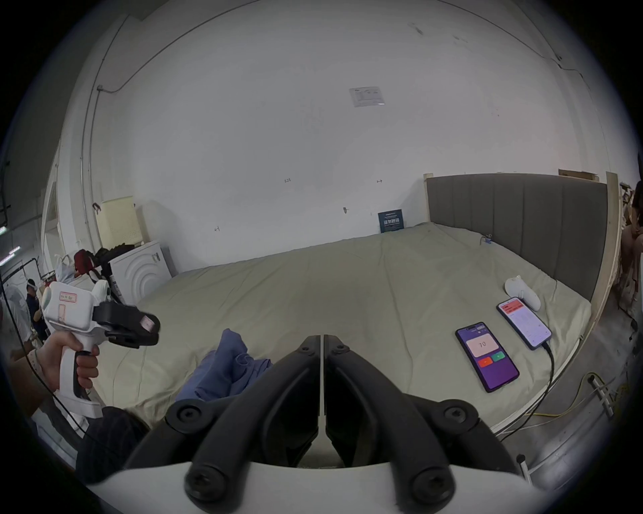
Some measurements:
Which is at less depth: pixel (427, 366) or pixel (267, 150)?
Pixel (427, 366)
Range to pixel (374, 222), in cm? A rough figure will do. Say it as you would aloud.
One hundred twenty-nine centimetres
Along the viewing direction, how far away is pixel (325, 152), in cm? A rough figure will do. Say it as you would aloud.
One hundred fifteen centimetres
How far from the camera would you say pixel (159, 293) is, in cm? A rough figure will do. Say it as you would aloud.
Ninety-three centimetres
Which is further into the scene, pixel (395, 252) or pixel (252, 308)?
Pixel (395, 252)
